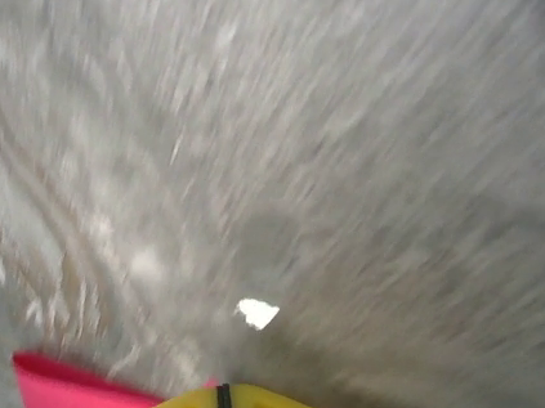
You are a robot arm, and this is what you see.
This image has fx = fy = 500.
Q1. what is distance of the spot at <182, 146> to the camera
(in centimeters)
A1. 8.7

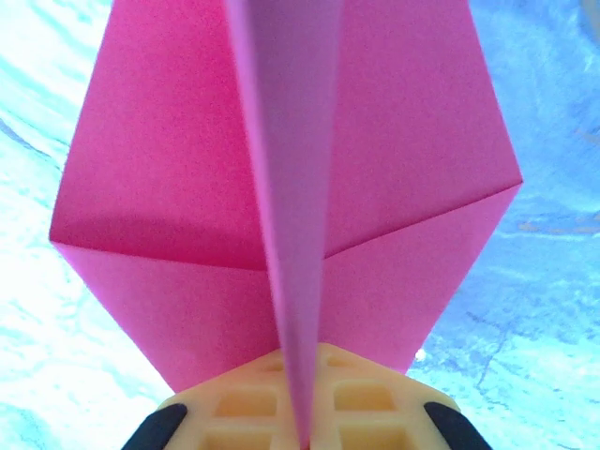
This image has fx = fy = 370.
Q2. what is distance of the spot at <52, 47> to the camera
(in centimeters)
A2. 8.2

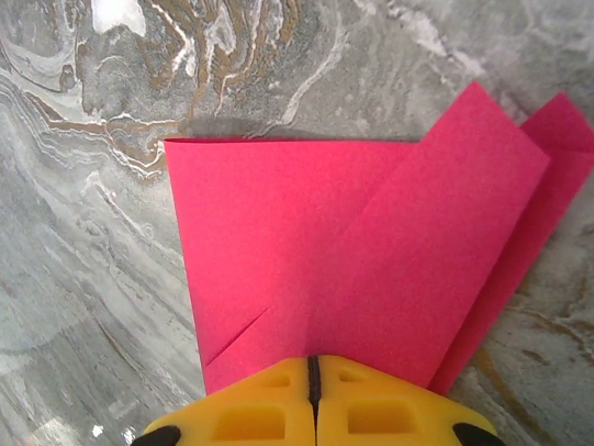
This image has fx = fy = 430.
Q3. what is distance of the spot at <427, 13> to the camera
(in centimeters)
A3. 6.0

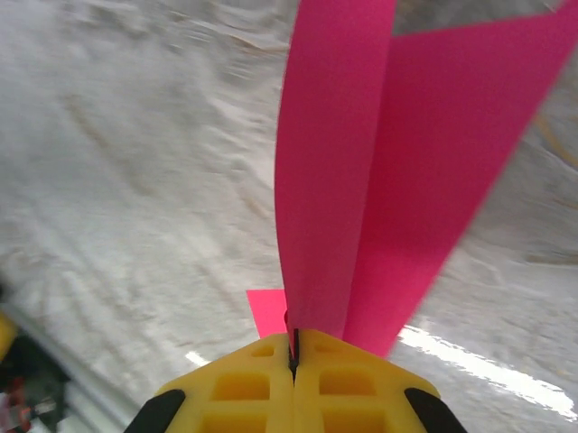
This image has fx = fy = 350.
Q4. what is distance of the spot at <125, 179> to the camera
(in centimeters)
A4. 24.4

